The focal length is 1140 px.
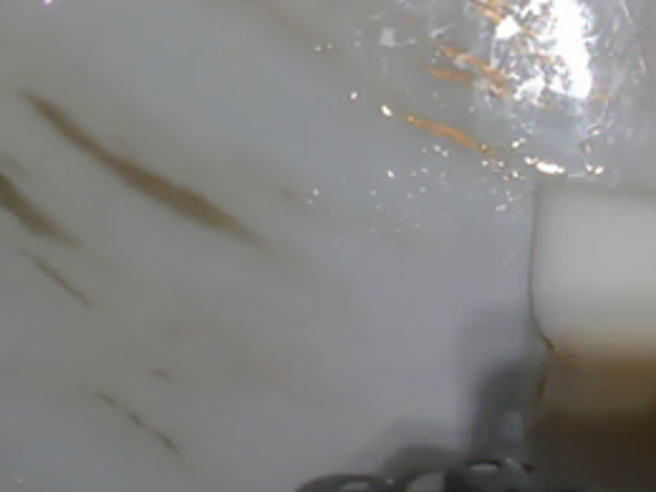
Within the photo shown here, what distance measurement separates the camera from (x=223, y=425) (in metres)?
0.322

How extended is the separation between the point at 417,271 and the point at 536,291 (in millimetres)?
33

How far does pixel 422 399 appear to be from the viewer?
312 millimetres

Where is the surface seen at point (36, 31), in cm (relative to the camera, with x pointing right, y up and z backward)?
(-8.0, 6.0, -32.6)

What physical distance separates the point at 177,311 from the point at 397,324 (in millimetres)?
61

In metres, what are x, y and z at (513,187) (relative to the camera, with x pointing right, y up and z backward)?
(0.050, 0.016, -0.305)

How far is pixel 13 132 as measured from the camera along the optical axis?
1.077 ft

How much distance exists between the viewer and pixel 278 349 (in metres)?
0.319

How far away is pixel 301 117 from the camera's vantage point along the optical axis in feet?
1.031

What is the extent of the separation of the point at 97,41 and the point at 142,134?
0.029 metres

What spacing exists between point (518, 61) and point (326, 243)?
72mm

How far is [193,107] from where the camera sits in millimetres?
319

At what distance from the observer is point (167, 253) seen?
0.323 m

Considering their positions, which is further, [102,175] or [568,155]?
[102,175]

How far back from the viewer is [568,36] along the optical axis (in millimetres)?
300

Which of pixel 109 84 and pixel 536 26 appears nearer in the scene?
pixel 536 26

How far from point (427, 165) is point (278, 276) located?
5.1cm

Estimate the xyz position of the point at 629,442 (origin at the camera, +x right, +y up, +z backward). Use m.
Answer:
(0.073, -0.048, -0.274)

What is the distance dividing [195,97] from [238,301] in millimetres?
58

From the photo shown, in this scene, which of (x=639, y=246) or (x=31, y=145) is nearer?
(x=639, y=246)

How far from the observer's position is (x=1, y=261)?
331 mm
